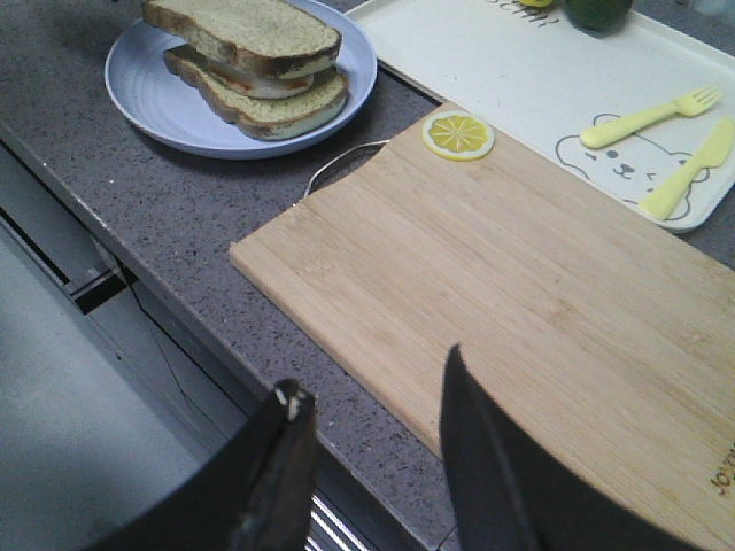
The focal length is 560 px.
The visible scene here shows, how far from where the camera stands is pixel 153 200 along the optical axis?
0.42 metres

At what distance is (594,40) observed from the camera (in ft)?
1.90

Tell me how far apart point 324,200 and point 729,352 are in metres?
0.28

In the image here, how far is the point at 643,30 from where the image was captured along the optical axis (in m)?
0.59

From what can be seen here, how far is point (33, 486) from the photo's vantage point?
40.98 inches

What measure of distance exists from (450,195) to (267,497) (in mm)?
362

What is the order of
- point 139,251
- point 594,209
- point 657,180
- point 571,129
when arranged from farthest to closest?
1. point 571,129
2. point 657,180
3. point 594,209
4. point 139,251

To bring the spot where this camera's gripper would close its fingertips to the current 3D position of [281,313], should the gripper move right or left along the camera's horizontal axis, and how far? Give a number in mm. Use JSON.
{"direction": "left", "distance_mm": 56}

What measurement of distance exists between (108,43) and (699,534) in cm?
59.1

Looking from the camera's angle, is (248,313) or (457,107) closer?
(248,313)

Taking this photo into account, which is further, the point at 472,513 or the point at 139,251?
the point at 139,251

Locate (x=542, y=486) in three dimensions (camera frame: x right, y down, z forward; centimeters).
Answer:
(2.3, 2.9, 7.3)

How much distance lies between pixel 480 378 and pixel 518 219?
0.13 meters

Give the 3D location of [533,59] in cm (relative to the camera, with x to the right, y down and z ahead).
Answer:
(16.5, -19.8, 55.5)

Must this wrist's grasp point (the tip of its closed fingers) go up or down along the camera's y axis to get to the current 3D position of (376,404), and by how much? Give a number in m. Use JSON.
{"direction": "down", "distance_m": 0.052}

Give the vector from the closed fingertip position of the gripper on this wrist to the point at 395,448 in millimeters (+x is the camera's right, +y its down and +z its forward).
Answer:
(15, 73, 205)

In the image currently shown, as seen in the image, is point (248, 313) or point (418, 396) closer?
point (418, 396)

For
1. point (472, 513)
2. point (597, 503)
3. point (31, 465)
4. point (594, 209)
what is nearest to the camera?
point (597, 503)

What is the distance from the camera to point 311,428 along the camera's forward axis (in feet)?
0.36

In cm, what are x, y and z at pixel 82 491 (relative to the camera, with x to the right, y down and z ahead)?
(-51.4, 41.9, 104.0)

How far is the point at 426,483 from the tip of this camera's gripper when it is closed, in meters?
0.22

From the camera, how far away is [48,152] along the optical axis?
0.45 m

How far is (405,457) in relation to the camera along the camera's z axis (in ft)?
1.04

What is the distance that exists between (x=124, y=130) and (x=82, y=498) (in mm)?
842

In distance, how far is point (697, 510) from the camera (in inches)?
11.54

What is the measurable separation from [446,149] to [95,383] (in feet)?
3.26

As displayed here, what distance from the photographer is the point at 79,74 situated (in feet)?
1.67
